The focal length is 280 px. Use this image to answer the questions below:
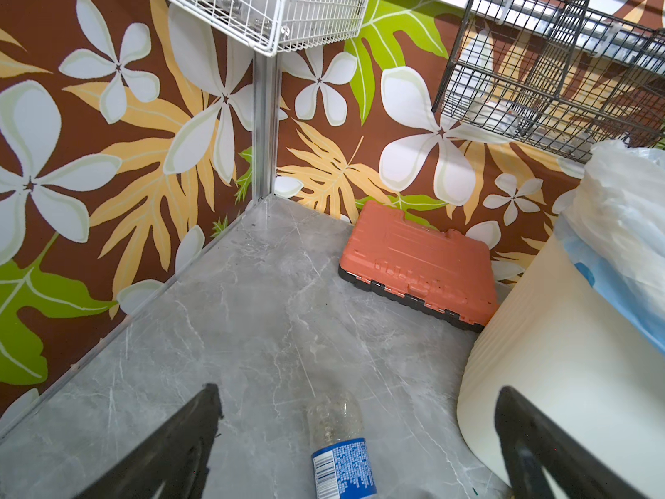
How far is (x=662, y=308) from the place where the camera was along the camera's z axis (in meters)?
0.13

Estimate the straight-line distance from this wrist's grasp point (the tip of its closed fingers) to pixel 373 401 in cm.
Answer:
29.1

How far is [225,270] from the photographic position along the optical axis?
0.46 m

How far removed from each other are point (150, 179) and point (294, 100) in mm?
286

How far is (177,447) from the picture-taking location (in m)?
0.08

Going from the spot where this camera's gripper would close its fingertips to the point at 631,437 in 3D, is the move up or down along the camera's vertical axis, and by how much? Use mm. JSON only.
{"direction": "down", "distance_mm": 77}

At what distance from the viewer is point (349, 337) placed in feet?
1.34

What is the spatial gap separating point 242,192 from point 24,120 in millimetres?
367

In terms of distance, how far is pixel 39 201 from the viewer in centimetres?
27.1

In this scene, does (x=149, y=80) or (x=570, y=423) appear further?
(x=149, y=80)

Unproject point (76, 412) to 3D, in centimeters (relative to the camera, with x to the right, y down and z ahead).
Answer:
(-25.1, 15.0, 30.1)

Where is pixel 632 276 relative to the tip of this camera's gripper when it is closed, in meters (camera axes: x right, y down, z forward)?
(0.160, -0.036, 0.048)

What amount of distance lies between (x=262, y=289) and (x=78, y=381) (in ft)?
0.70

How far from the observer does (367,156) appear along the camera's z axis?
54.2 cm

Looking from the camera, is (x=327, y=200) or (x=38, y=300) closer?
(x=38, y=300)

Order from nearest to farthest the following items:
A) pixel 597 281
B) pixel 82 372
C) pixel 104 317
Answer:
pixel 597 281 < pixel 82 372 < pixel 104 317

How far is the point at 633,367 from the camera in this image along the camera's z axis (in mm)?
165

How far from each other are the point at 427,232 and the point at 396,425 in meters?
0.32

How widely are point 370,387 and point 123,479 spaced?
1.098 ft

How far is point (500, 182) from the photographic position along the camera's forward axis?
1.582 ft

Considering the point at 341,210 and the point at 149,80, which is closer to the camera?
the point at 149,80

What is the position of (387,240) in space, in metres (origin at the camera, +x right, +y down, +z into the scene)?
(0.099, -0.016, 0.492)

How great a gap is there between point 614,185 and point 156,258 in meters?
0.52

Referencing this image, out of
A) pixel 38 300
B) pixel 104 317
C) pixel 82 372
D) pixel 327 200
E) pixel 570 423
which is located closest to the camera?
pixel 570 423

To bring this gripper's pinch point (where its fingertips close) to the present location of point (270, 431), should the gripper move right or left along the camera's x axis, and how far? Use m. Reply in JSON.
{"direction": "left", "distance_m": 0.073}

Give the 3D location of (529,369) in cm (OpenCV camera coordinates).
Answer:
(17.4, 9.9, 23.5)

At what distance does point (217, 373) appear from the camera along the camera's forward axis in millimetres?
346
